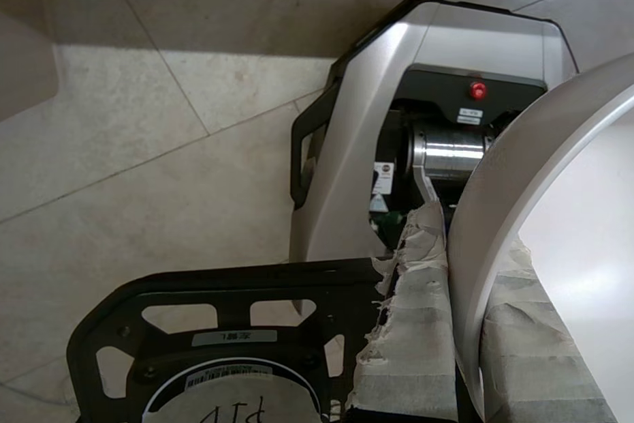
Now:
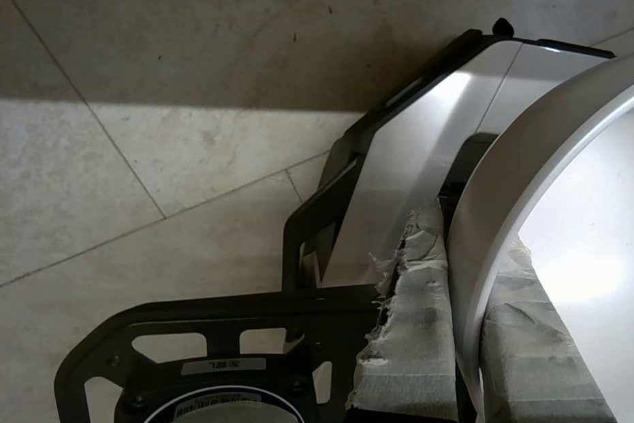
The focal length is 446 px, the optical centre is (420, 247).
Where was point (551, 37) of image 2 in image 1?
[490, 0]
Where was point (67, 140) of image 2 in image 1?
[144, 76]
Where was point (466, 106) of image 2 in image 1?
[405, 45]
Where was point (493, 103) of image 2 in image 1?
[423, 43]
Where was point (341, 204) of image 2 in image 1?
[327, 112]
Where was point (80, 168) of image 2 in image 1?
[152, 97]
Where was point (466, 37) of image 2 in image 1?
[406, 0]
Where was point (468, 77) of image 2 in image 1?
[406, 26]
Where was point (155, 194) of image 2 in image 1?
[202, 117]
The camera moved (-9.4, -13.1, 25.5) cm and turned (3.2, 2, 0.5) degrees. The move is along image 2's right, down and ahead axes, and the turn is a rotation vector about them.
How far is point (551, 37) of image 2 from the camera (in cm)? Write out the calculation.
Same point in image 1: (490, 0)
Lens distortion: small
Corrected for the turn = (490, 0) rotated by (-3.2, -2, -0.5) degrees = (470, 32)
Shift in x = 470 - 551 = -81 px
Pixels from centre = 470 - 420 = 50 px
Depth = (focal length · move right - pixels from centre · move ahead) / shift = (446 · (-9.4) - 50 · 25.5) / (-81) = (-4192.4 - 1275) / (-81) = -5467.4 / (-81) = 67.5 cm
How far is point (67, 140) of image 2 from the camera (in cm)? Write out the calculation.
Same point in image 1: (144, 76)
Lens distortion: small
Corrected for the turn = (144, 76) rotated by (-3.2, -2, -0.5) degrees = (126, 103)
Shift in x = 126 - 67 = 59 px
Pixels from centre = 126 - 420 = -294 px
Depth = (focal length · move right - pixels from centre · move ahead) / shift = (446 · (-9.4) - (-294) · 25.5) / 59 = (-4192.4 - (-7497)) / 59 = 3304.6 / 59 = 56.0 cm
